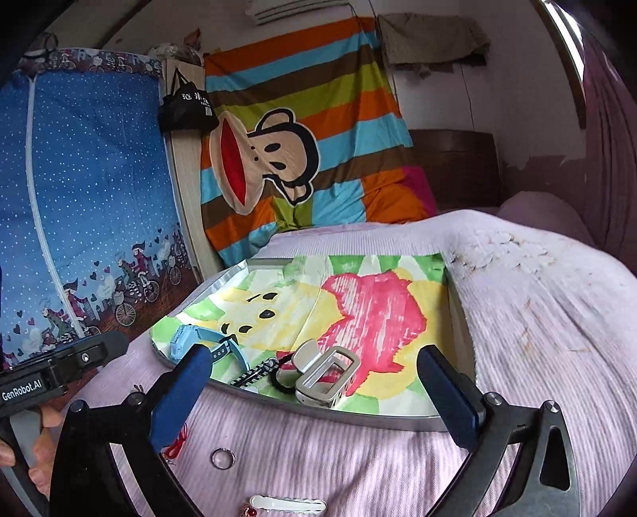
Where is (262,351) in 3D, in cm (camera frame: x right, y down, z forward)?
(-6.0, 8.6, 27.1)

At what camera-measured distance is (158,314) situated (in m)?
0.93

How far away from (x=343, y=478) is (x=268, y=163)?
4.768 feet

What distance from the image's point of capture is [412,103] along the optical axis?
48.06 inches

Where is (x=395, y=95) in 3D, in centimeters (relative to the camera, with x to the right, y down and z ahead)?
(53.7, -120.8, 123.0)

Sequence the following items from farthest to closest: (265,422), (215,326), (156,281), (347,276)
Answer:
(156,281)
(347,276)
(215,326)
(265,422)

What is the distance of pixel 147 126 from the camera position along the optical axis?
0.80 m

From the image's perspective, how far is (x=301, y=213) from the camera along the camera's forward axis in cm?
127.8

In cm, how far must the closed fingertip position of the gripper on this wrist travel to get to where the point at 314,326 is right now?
17.4

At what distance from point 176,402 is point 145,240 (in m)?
1.05

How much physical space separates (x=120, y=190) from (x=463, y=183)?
1865 millimetres

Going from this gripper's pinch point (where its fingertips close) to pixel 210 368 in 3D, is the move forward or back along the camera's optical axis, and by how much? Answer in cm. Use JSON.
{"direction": "back", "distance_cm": 2.5}

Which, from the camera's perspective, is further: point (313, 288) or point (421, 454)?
point (313, 288)

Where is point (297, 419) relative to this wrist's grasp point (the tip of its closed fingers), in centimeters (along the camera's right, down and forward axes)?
(-1.6, 8.8, 5.8)

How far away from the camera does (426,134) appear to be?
4.107 ft

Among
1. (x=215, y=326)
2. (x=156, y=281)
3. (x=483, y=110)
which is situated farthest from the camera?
(x=483, y=110)

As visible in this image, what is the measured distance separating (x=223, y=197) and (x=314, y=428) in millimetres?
1360

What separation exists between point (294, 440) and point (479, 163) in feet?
5.76

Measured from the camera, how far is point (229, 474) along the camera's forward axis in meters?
0.14

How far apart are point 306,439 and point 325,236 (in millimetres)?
430

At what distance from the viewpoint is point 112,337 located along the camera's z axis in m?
0.11

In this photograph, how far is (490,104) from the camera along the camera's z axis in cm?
103.3

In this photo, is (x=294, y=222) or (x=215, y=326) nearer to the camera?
(x=215, y=326)

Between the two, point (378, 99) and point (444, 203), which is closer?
point (378, 99)

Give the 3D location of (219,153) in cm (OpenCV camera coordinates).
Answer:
(-57.3, -74.6, 126.0)

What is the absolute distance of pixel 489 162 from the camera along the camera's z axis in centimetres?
119.1

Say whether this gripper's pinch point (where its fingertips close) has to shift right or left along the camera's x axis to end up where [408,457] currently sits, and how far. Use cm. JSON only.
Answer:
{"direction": "right", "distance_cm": 6.9}
